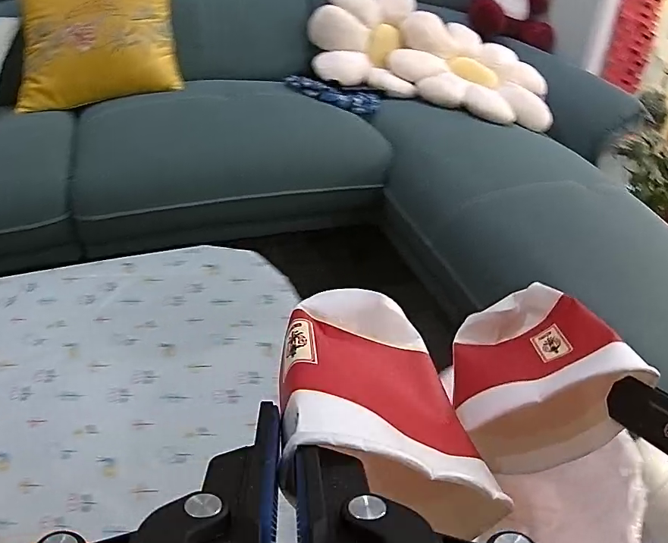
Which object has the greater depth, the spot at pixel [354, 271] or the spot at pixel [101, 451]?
That's the spot at pixel [354, 271].
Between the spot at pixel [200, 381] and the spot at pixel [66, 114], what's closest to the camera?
Going with the spot at pixel [200, 381].
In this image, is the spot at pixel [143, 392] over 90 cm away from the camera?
no
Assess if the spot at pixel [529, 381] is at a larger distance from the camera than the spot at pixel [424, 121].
no
